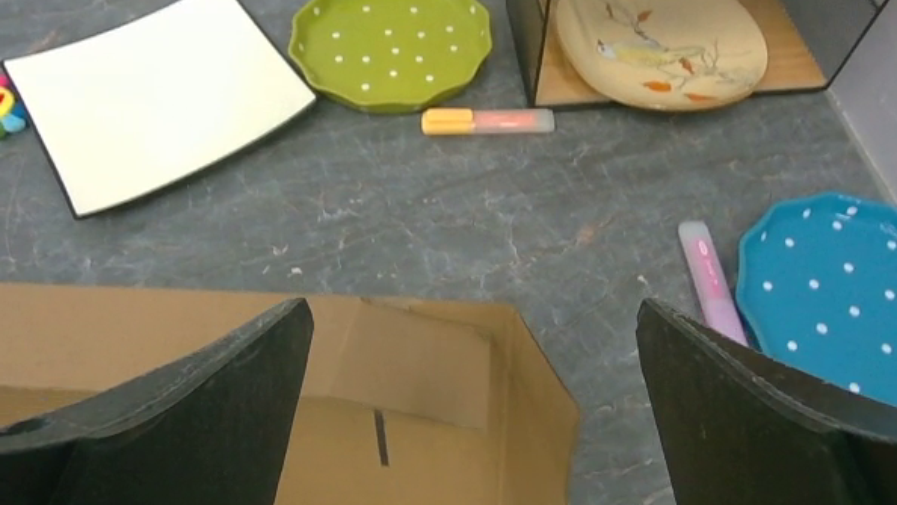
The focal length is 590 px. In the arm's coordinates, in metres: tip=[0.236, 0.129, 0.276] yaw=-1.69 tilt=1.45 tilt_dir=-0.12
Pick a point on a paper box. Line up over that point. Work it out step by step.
Paper box: pixel (455, 383)
Where the gripper would land: (474, 407)
Offset right in the image ≈ -0.006 m
Offset up in the image ≈ 0.009 m
Image right, in the arm's axes = (cos(yaw), sin(yaw)) = (cos(-1.69), sin(-1.69)) = (-0.119, -0.993)
Image up, in the arm's axes = (-sin(yaw), cos(yaw)) = (0.993, -0.119)
Move = offset right × image right + offset up × image up = -0.006 × (-0.119, -0.993) + 0.009 × (0.993, -0.119) = (0.010, 0.005) m
Target = tip + move = (0.236, 0.129) + (0.010, 0.005) = (0.246, 0.134) m
Length of the move = √(0.010² + 0.005²) = 0.011 m
Lined up before moving (within 0.02 m)? 0.011 < 0.02, so yes
